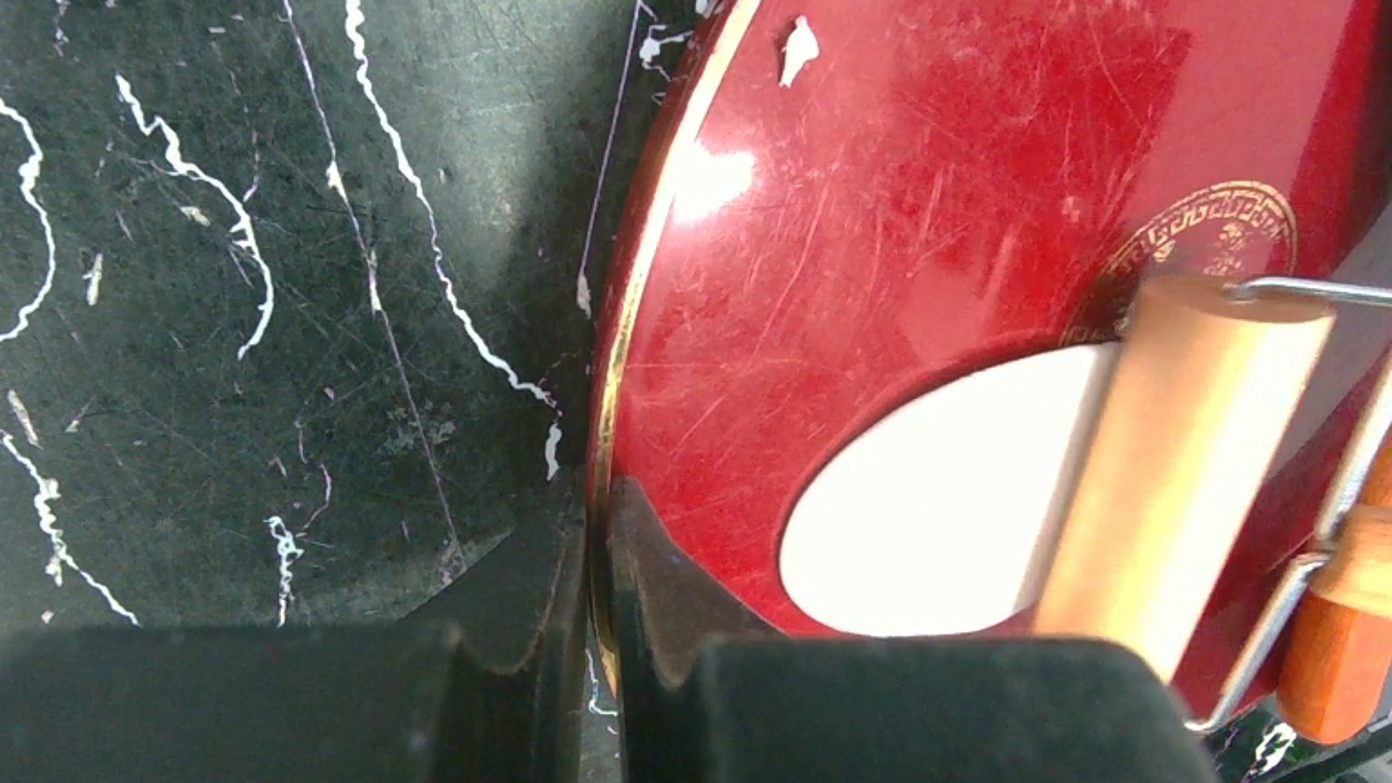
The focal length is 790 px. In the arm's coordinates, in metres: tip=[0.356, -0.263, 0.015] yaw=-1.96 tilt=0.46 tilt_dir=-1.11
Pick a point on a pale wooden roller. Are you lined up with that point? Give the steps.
Pale wooden roller: at (1218, 354)
Going straight down, the gripper lands at: (597, 490)
Gap right in the picture ≈ 0.119 m
Gap up in the picture ≈ 0.022 m
Picture right, in the arm's axes = (cos(yaw), sin(yaw)) = (cos(-1.96), sin(-1.96)) = (-0.379, -0.925)
Picture up, in the arm's axes = (-sin(yaw), cos(yaw)) = (0.925, -0.379)
Move = gap right × picture right + gap up × picture up = 0.119 × (-0.379, -0.925) + 0.022 × (0.925, -0.379) = (-0.025, -0.118) m
Target = tip + move = (0.356, -0.263) + (-0.025, -0.118) = (0.331, -0.381) m
Length of the move = √((-0.025)² + (-0.118)²) = 0.121 m
Lined up (within 0.02 m)? 0.121 ≥ 0.02, so no
